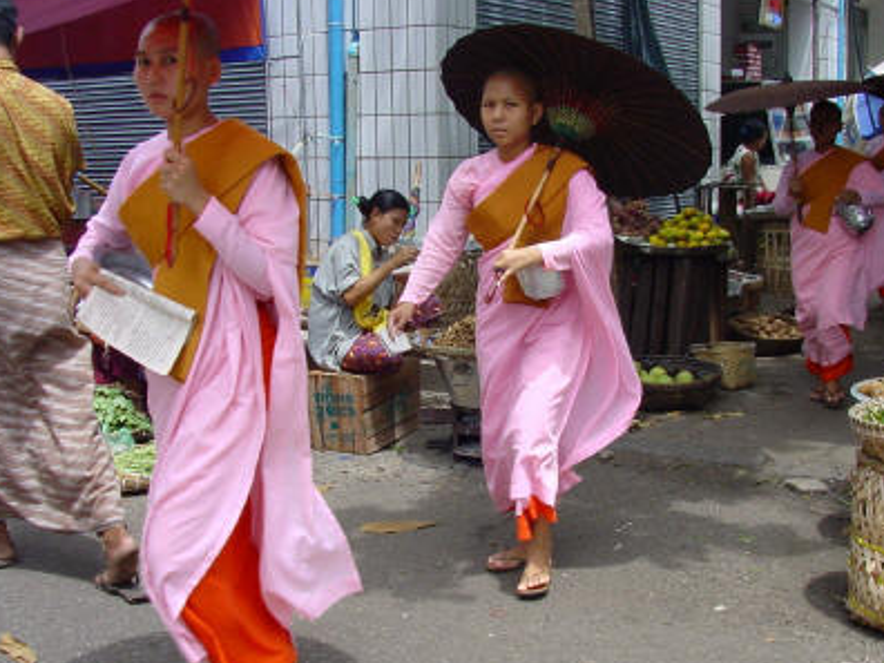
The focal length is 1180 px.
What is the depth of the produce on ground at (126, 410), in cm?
655.9
